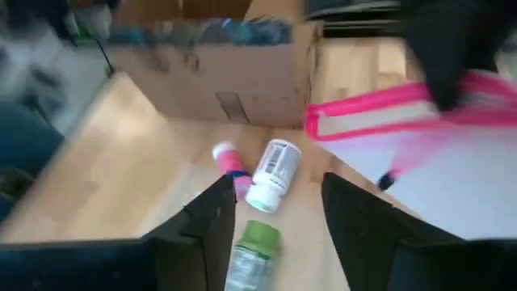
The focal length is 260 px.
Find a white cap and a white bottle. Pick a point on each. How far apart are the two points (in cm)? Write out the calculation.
White cap: at (262, 196), depth ≈ 34.0 cm
White bottle: at (273, 175), depth ≈ 34.5 cm
Offset across the image ≈ 3.1 cm
Depth offset = 34.5 - 34.0 = 0.5 cm
Distance = √(offset across the image² + depth offset²) = √(3.1² + 0.5²) = 3.1 cm
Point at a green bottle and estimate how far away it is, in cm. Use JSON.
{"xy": [255, 250], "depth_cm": 30.1}
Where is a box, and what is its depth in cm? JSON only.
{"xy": [220, 69], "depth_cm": 34.5}
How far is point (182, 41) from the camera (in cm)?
32.3
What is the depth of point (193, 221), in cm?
6.7
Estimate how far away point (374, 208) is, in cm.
7.3
